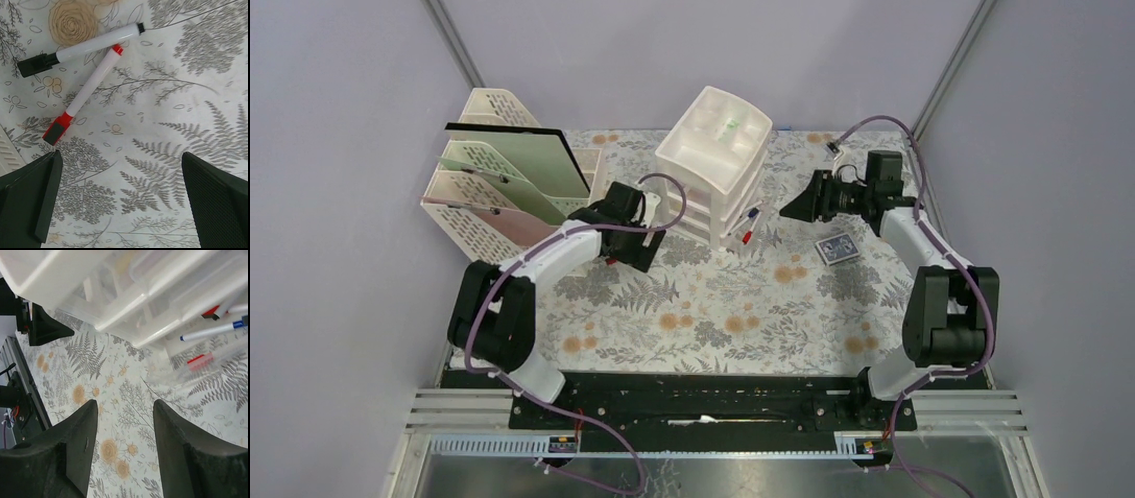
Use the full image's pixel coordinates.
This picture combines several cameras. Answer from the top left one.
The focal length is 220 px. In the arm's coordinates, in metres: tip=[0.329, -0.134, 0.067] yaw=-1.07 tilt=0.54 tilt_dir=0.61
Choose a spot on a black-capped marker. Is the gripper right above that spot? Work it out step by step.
Black-capped marker: at (79, 50)
Going straight down, the gripper lands at: (125, 126)
Offset right in the picture ≈ -0.036 m
Offset up in the picture ≈ 0.065 m
Picture right, in the arm's axes = (cos(yaw), sin(yaw)) = (cos(-1.07), sin(-1.07)) = (0.480, -0.877)
Picture up, in the arm's axes = (-sin(yaw), cos(yaw)) = (0.877, 0.480)
Move = offset right * picture right + offset up * picture up = -0.036 * (0.480, -0.877) + 0.065 * (0.877, 0.480) = (0.040, 0.063) m
Target = tip + move = (0.329, -0.134) + (0.040, 0.063) = (0.369, -0.071) m
Distance to move = sqrt(0.040^2 + 0.063^2) = 0.075 m
Lined up (within 0.02 m)? 0.075 >= 0.02, so no
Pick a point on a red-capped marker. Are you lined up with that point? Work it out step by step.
Red-capped marker: at (82, 95)
Going straight down, the gripper lands at: (125, 126)
Offset right in the picture ≈ -0.037 m
Offset up in the picture ≈ 0.029 m
Picture right, in the arm's axes = (cos(yaw), sin(yaw)) = (cos(-1.07), sin(-1.07)) = (0.480, -0.877)
Picture up, in the arm's axes = (-sin(yaw), cos(yaw)) = (0.877, 0.480)
Move = offset right * picture right + offset up * picture up = -0.037 * (0.480, -0.877) + 0.029 * (0.877, 0.480) = (0.008, 0.046) m
Target = tip + move = (0.329, -0.134) + (0.008, 0.046) = (0.337, -0.088) m
Distance to move = sqrt(0.008^2 + 0.046^2) = 0.047 m
Lined up (within 0.02 m)? 0.047 >= 0.02, so no
